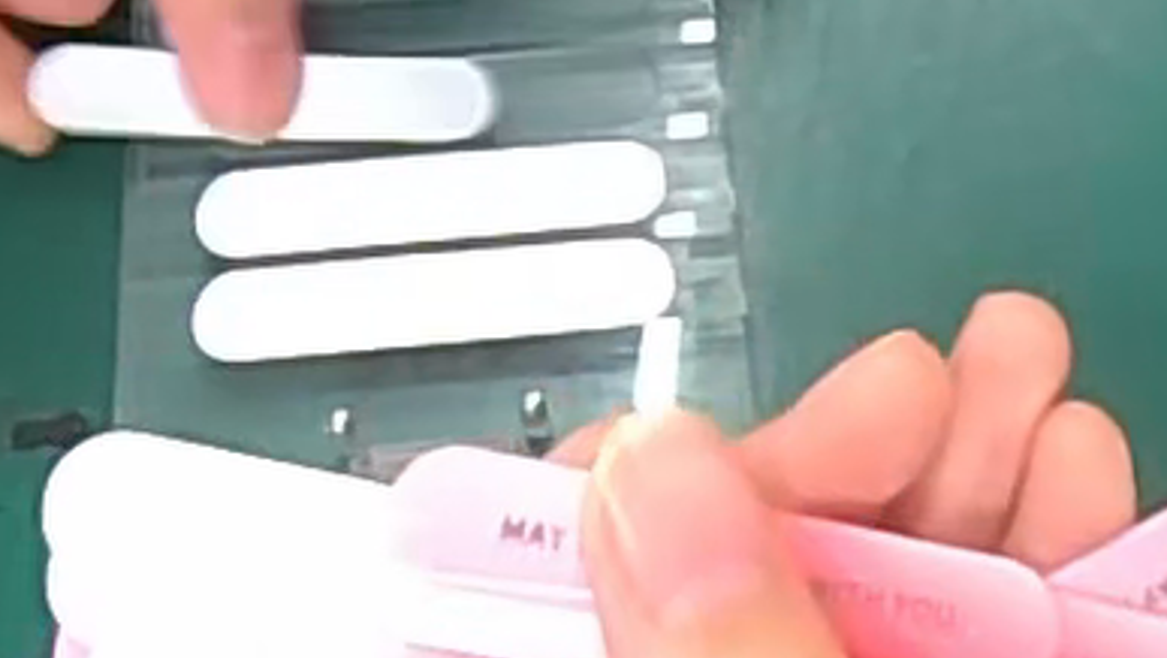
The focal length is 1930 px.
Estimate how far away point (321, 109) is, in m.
0.218
